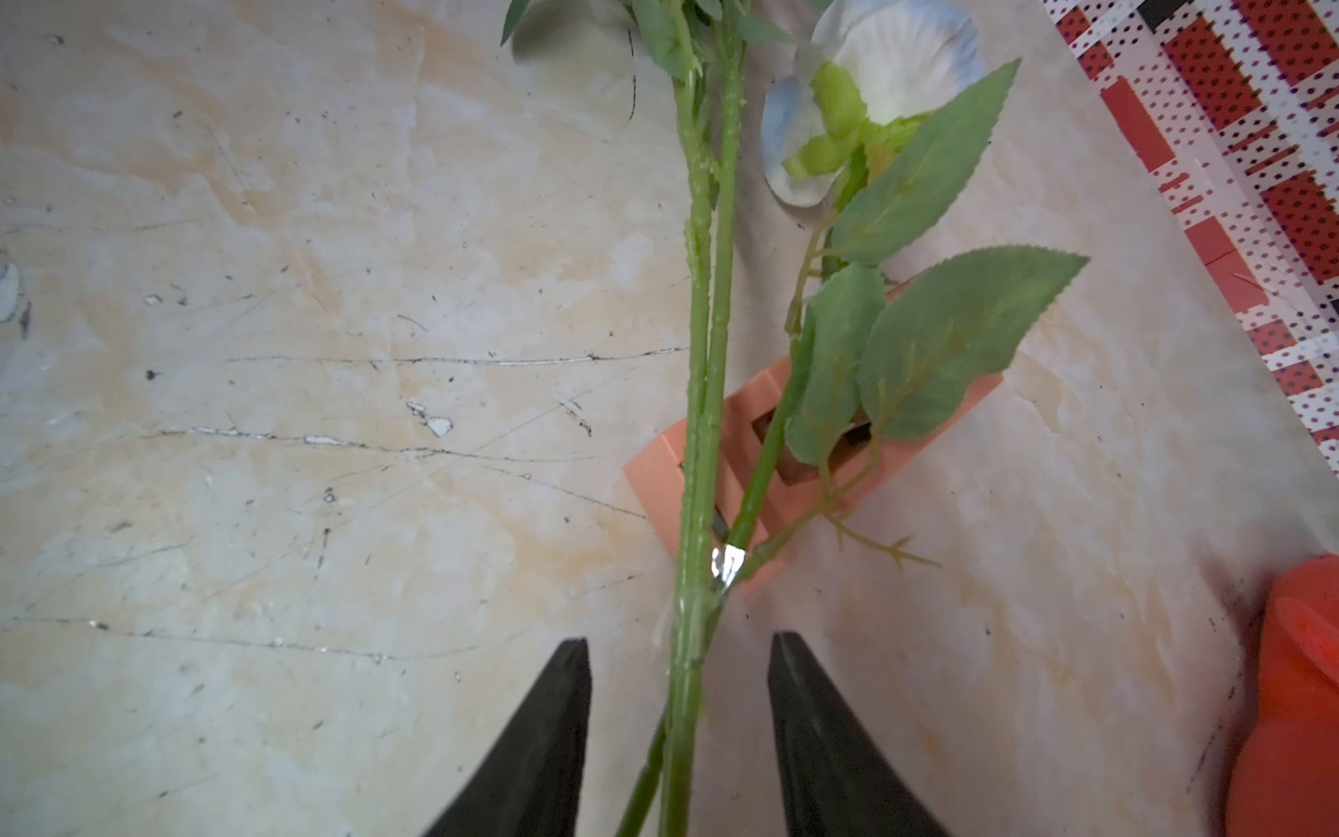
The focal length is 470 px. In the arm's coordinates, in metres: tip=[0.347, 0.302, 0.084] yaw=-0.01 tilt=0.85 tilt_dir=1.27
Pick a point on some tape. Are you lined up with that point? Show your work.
Tape: pixel (656, 474)
Spot straight below the gripper: (613, 643)
Gap right in the image ≈ 0.007 m
Gap up in the image ≈ 0.049 m
Image right, in the arm's axes = (cos(yaw), sin(yaw)) = (cos(-0.01), sin(-0.01)) = (1.000, -0.010)
Image up, in the arm's axes = (-sin(yaw), cos(yaw)) = (0.010, 1.000)
Move = gap right × image right + gap up × image up = 0.007 × (1.000, -0.010) + 0.049 × (0.010, 1.000) = (0.007, 0.049) m
Goal = tip + move = (0.347, 0.302) + (0.007, 0.049) = (0.354, 0.351) m
Distance to move = √(0.007² + 0.049²) = 0.049 m
Lined up (within 0.02 m)? 0.049 ≥ 0.02, so no
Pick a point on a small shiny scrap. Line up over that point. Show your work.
Small shiny scrap: pixel (727, 563)
Spot straight below the gripper: (613, 643)
Gap right in the image ≈ 0.019 m
Gap up in the image ≈ 0.022 m
Image right, in the arm's axes = (cos(yaw), sin(yaw)) = (cos(-0.01), sin(-0.01)) = (1.000, -0.010)
Image up, in the arm's axes = (-sin(yaw), cos(yaw)) = (0.010, 1.000)
Move = gap right × image right + gap up × image up = 0.019 × (1.000, -0.010) + 0.022 × (0.010, 1.000) = (0.019, 0.022) m
Goal = tip + move = (0.347, 0.302) + (0.019, 0.022) = (0.366, 0.324) m
Distance to move = √(0.019² + 0.022²) = 0.029 m
Lined up before the move (within 0.02 m)? 0.029 ≥ 0.02, so no
